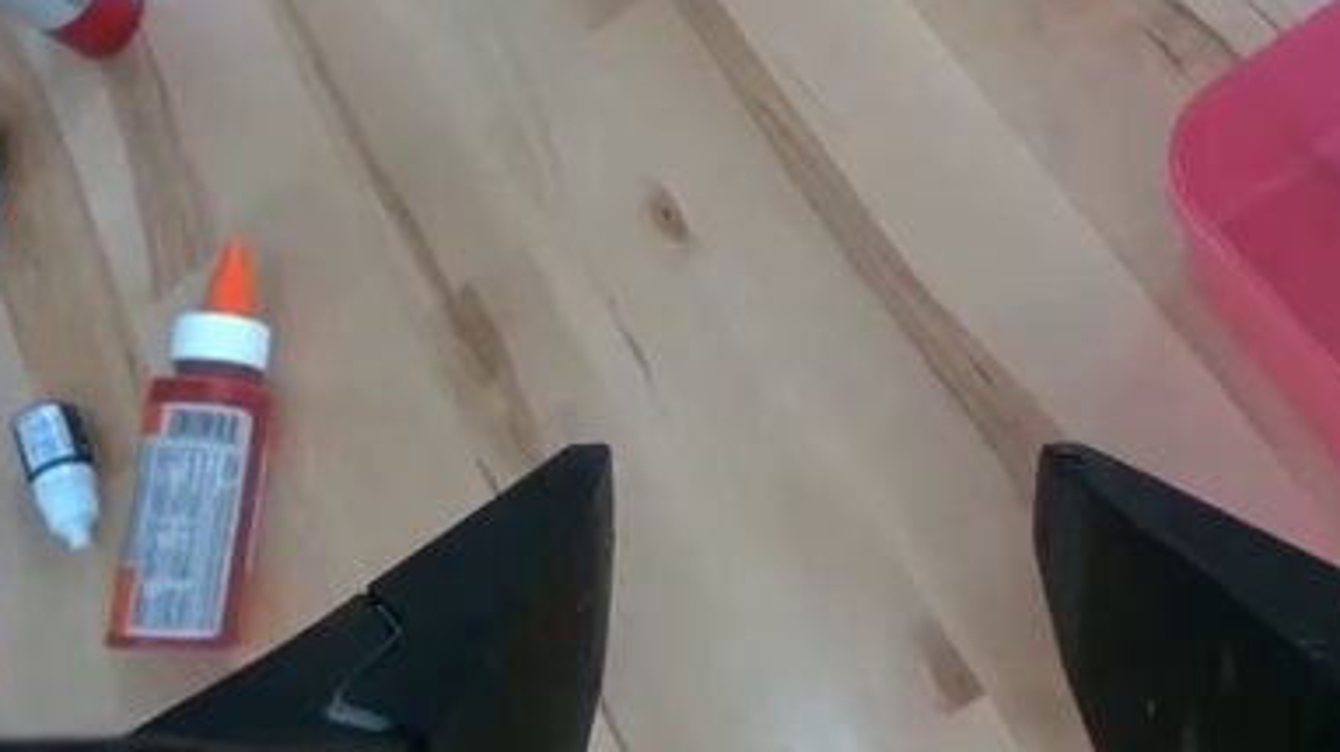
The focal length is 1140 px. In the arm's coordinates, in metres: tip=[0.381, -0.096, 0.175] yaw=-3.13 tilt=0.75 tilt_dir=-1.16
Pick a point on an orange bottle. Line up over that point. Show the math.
Orange bottle: at (204, 428)
Going straight down, the gripper lands at: (1040, 617)
Error right in the image: about -0.221 m
Error up in the image: about 0.053 m
Image right, in the arm's axes = (cos(yaw), sin(yaw)) = (cos(-3.13), sin(-3.13)) = (-1.000, -0.012)
Image up, in the arm's axes = (-sin(yaw), cos(yaw)) = (0.012, -1.000)
Move = error right * image right + error up * image up = -0.221 * (-1.000, -0.012) + 0.053 * (0.012, -1.000) = (0.222, -0.050) m
Target = tip + move = (0.381, -0.096) + (0.222, -0.050) = (0.603, -0.146) m
Length of the move = sqrt(0.222^2 + (-0.050)^2) = 0.228 m
Already lined up (within 0.02 m)? 0.228 >= 0.02, so no
